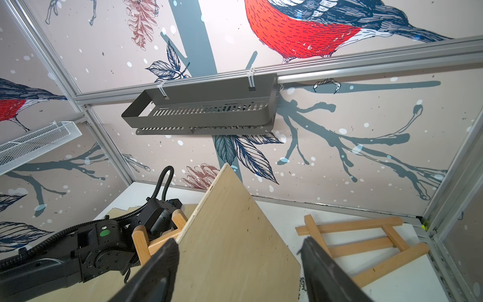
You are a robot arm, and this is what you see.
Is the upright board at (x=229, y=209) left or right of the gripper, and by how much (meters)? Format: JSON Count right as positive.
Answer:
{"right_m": -0.019}
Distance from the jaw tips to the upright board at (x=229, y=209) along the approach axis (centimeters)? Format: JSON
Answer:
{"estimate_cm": 13.9}
